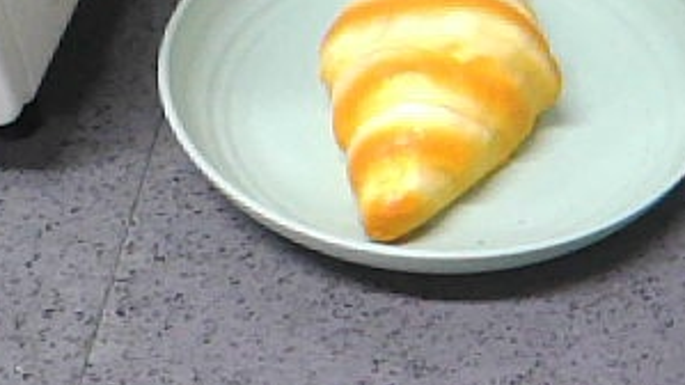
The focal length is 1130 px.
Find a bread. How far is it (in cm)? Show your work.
Location: (441, 74)
Edge pixels: (333, 119), (542, 31)
Size in the image = sqrt((542 - 333)**2 + (119 - 31)**2) = 227 px
Actual size ~ 7.5 cm
Depth = focal length * actual size / size in the image = 1130 * 7.5 / 227 = 37.3 cm
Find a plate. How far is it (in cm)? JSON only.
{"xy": [633, 120], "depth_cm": 40.5}
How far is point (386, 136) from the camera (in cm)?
36.0
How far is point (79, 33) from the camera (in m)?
0.45
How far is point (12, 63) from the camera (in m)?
0.36
